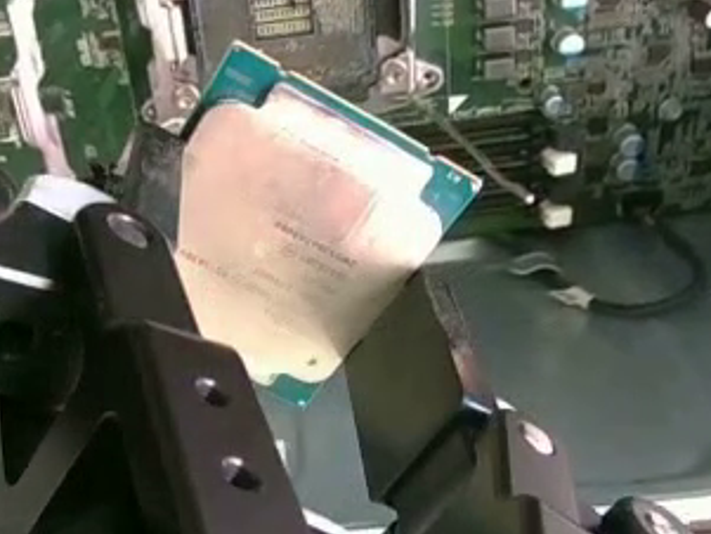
Where along the depth axis is pixel (74,199), counting from the camera?
(A) 0.174 meters
(B) 0.121 meters
-> (B)
depth of pixel (634,518)
(A) 0.116 meters
(B) 0.206 meters
(C) 0.066 meters
-> (A)
Please tell me the depth of pixel (518,142) as seen from the camera.
(A) 1.503 meters
(B) 0.714 meters
(C) 0.161 meters
(D) 0.339 meters
-> (D)
Determine the distance from pixel (634,518) to pixel (518,142).
(A) 0.236 meters
(B) 0.473 meters
-> (A)
camera to pixel (180,506) distance pls
(A) 0.019 meters
(B) 0.071 meters
(C) 0.037 meters
-> (B)
Which is the more faraway one, pixel (142,443) or pixel (277,284)?
(A) pixel (277,284)
(B) pixel (142,443)
-> (A)
Calculate the distance from pixel (277,284) to pixel (180,506).
(A) 0.046 meters
(B) 0.081 meters
-> (B)
